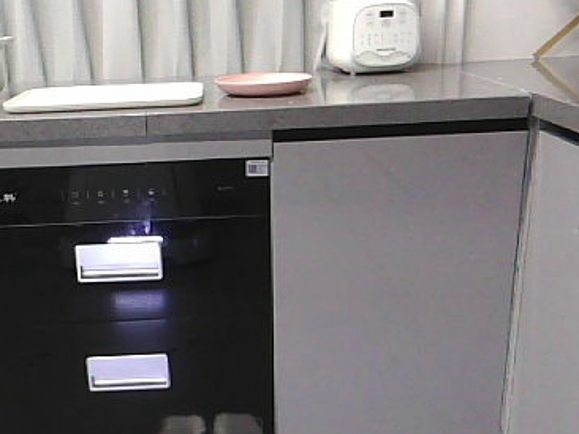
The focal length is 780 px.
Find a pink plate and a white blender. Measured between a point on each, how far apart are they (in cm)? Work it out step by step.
Pink plate: pixel (279, 87), depth ≈ 152.0 cm
White blender: pixel (374, 24), depth ≈ 175.9 cm
Difference across the image ≈ 30.5 cm
Depth difference = 175.9 − 152.0 = 23.9 cm
Distance = √(difference across the image² + depth difference²) = √(30.5² + 23.9²) = 38.7 cm
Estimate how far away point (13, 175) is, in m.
1.452
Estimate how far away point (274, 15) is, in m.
1.953
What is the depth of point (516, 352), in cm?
155.6
